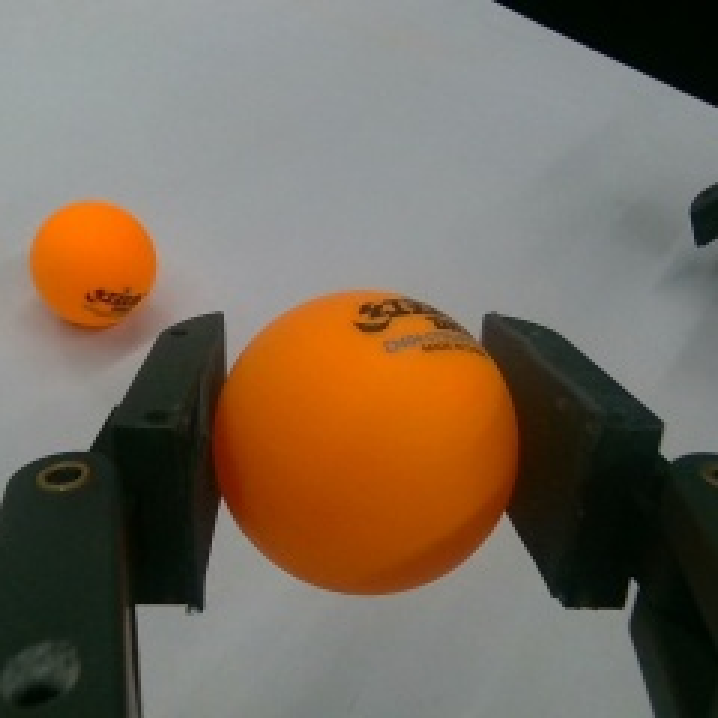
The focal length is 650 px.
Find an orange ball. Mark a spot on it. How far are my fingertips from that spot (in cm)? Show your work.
Where the fingertips would meet: pixel (345, 370), depth ≈ 11.2 cm
Orange ball: pixel (366, 441), depth ≈ 7.9 cm
Forward = object depth − fingertip depth = 7.9 − 11.2 = -3.3 cm
Right of the fingertips ≈ 0.0 cm
Down from the fingertips ≈ 0.8 cm
Distance = √(forward² + right² + down²) = √((-3.3)² + 0.0² + 0.8²) = 3.4 cm
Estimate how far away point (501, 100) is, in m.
0.388
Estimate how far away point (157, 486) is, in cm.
7.6
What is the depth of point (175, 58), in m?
0.347
